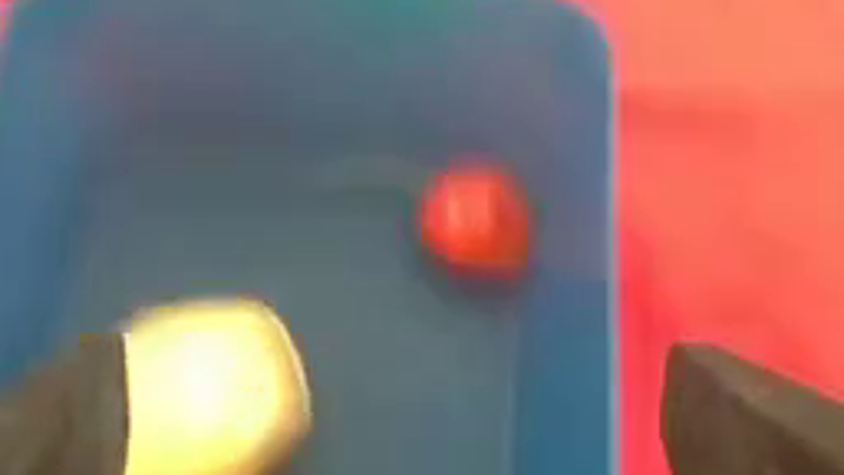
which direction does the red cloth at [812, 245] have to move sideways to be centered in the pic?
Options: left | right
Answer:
left
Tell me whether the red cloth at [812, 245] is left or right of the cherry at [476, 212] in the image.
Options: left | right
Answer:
right
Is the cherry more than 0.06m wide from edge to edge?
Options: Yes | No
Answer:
No
